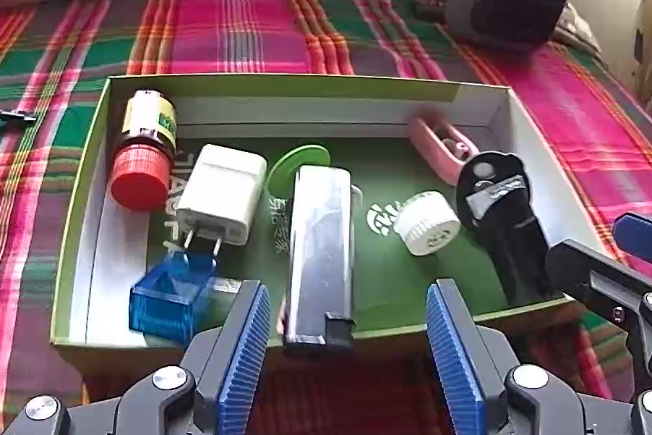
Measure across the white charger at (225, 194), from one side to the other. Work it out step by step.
True size ≈ 3.4 cm
Opposite edges: (186, 184), (257, 203)
Size in pixels = √((257 − 186)² + (203 − 184)²) = 73 px
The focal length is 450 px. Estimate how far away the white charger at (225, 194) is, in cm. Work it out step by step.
Distance from the camera = focal length × true size ÷ size in pixels = 450 × 3.4 ÷ 73 = 21.0 cm
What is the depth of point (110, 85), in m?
0.210
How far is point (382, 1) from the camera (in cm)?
42.7
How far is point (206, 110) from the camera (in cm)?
23.9
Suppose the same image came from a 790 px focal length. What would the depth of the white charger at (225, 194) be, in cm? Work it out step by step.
Distance from the camera = focal length × true size ÷ size in pixels = 790 × 3.4 ÷ 73 = 36.8 cm
